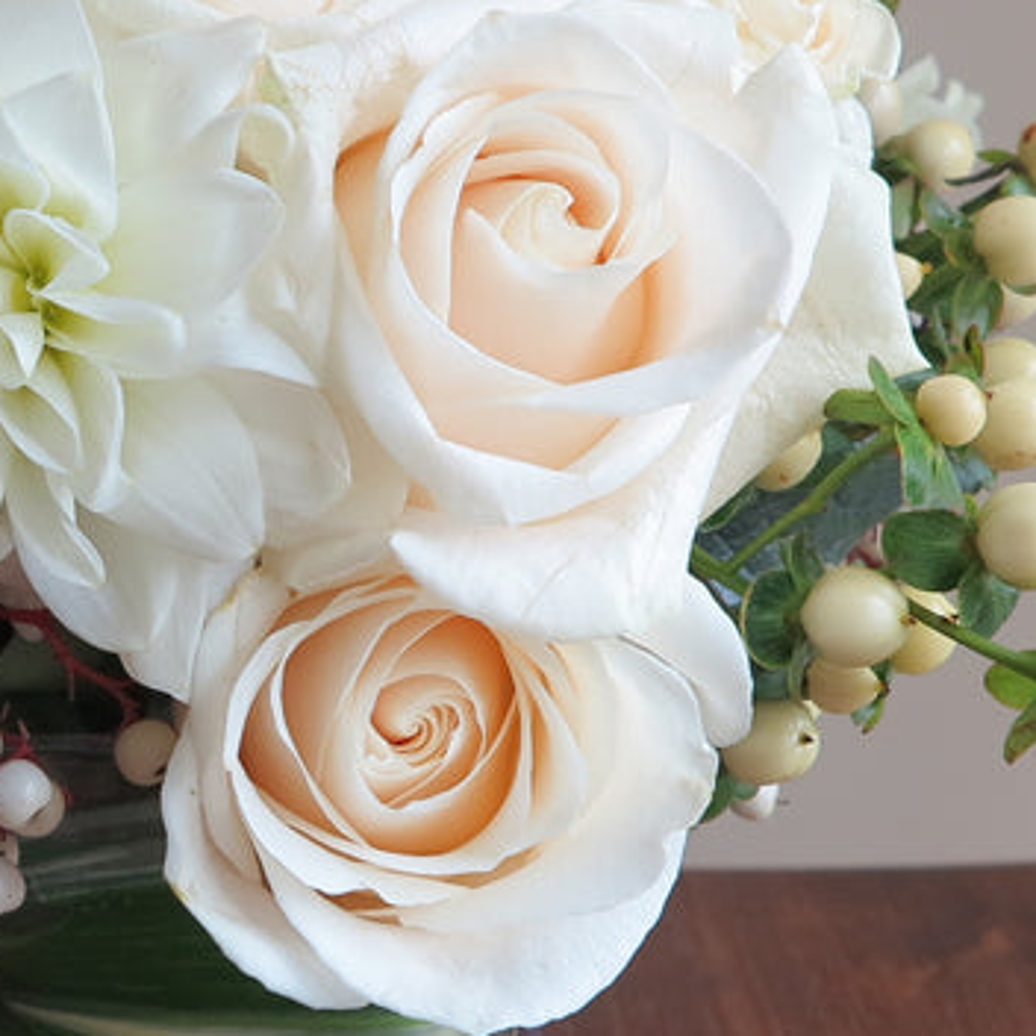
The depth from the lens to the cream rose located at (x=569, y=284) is 50.9 centimetres.
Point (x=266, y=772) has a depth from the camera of 54.4 centimetres.
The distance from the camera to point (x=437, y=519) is 51.6 centimetres.
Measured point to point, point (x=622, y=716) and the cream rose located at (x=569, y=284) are 5.8 centimetres apart.
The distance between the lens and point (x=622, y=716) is 53.4 centimetres.
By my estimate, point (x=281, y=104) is 51.6 centimetres from the camera.
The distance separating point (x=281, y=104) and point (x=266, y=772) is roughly 8.6 centimetres.
